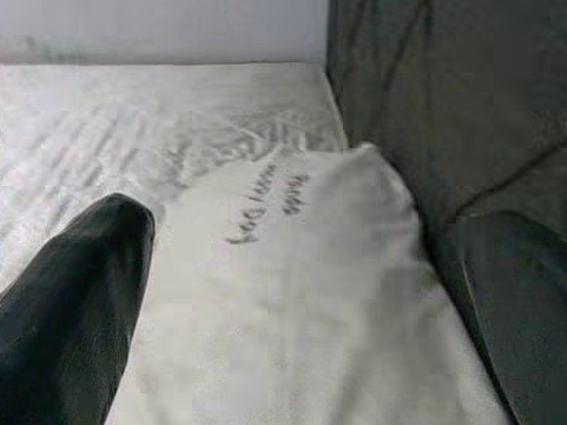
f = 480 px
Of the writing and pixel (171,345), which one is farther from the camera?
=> the writing
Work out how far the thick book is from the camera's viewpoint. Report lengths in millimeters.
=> This image doesn't seem to have a thick book in it.
